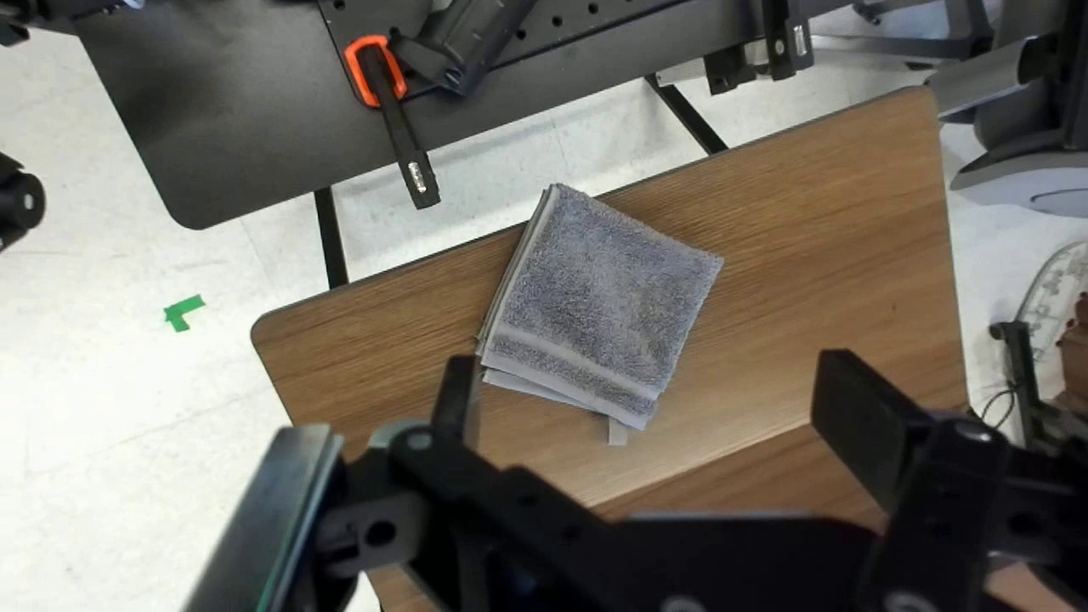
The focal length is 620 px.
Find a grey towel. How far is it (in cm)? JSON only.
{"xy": [606, 283], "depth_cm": 55.6}
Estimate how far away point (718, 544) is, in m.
0.090
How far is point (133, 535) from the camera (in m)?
1.252
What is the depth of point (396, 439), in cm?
11.4
